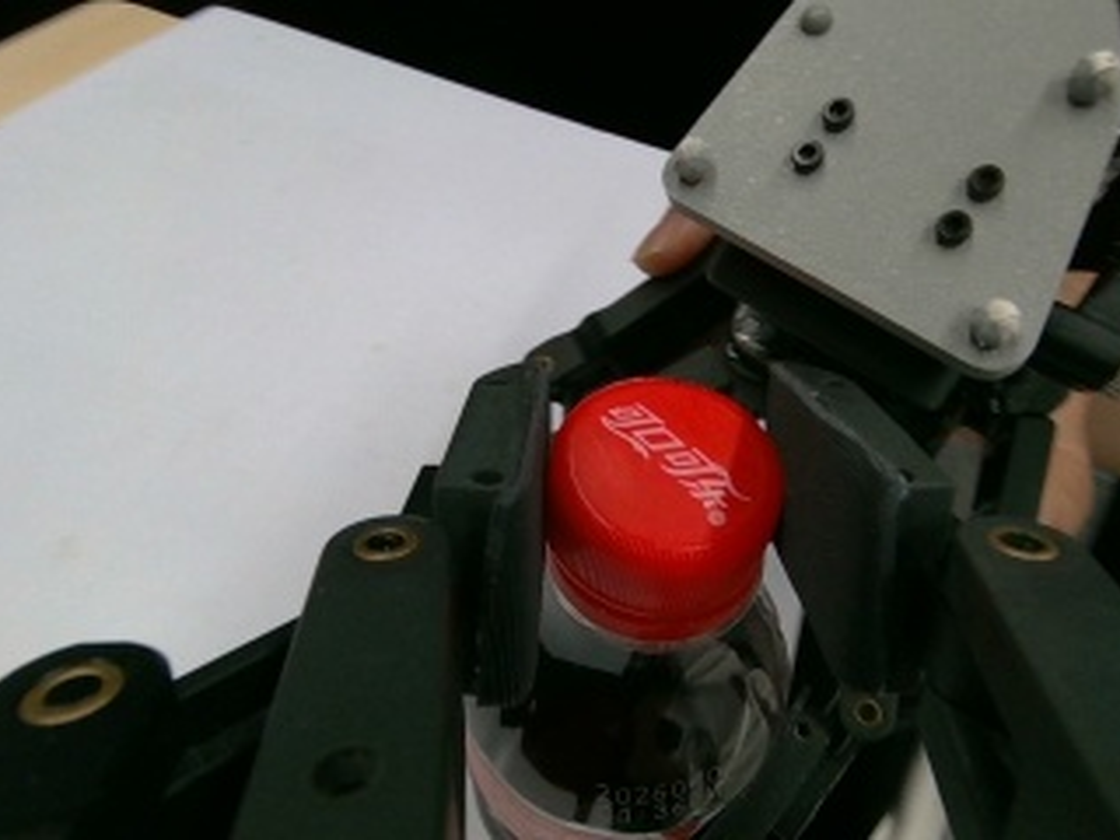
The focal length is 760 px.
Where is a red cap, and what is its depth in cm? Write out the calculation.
Position in the image: (663, 463)
Edge pixels: (628, 634), (690, 386)
Size in the image = √((690 − 628)² + (634 − 386)²) = 256 px
Real size ≈ 3.3 cm
Distance = focal length × real size / size in the image = 760 × 3.3 / 256 = 9.8 cm
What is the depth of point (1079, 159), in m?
0.116
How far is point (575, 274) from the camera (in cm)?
43.4
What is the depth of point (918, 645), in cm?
8.1
